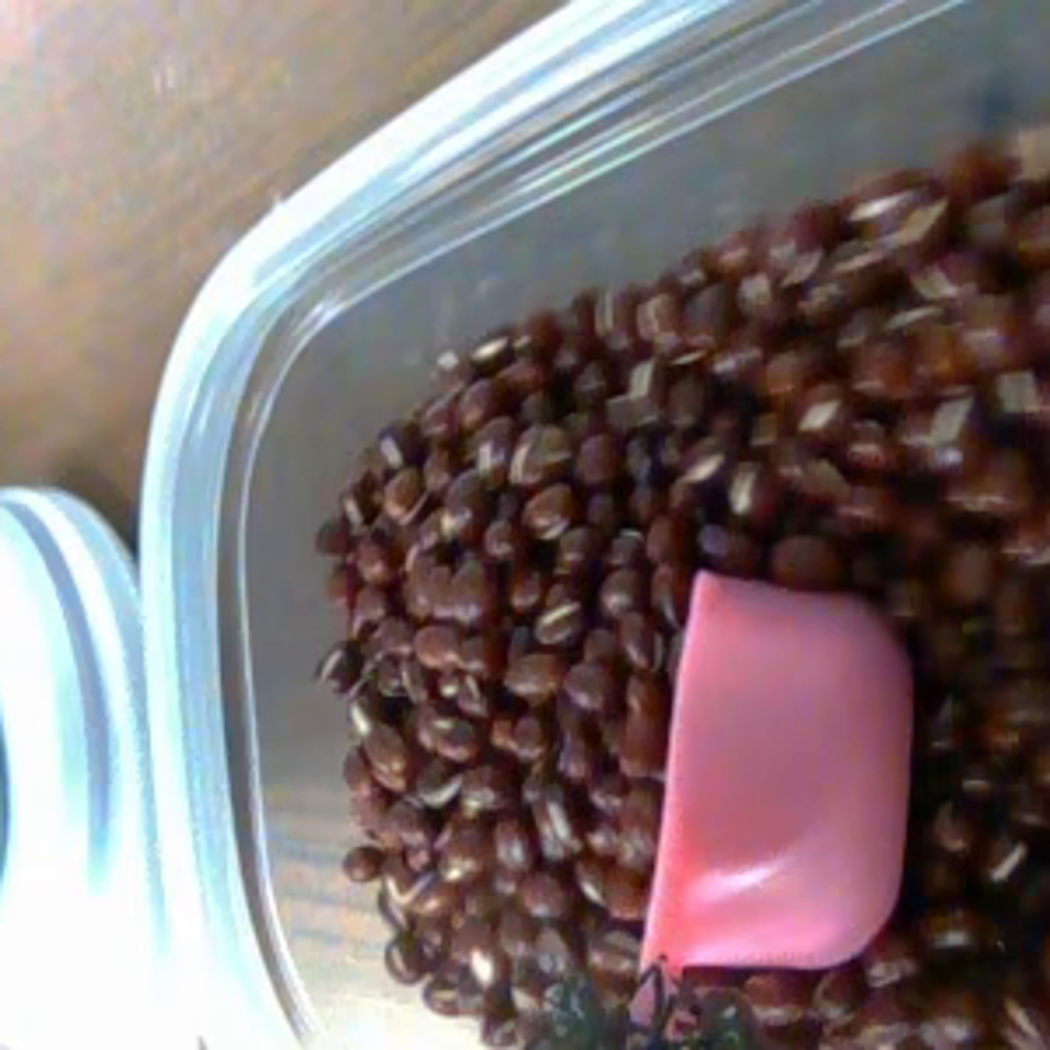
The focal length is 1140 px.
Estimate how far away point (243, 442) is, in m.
0.151
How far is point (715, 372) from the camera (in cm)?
12.5
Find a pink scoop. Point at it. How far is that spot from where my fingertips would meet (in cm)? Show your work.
Where the fingertips would meet: pixel (670, 1045), depth ≈ 9.5 cm
Pink scoop: pixel (796, 712), depth ≈ 10.8 cm
Forward = object depth − fingertip depth = 10.8 − 9.5 = 1.3 cm
Right of the fingertips ≈ 1.2 cm
Down from the fingertips ≈ -2.7 cm
Distance = √(forward² + right² + down²) = √(1.3² + 1.2² + (-2.7)²) = 3.2 cm
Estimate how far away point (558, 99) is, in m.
0.106
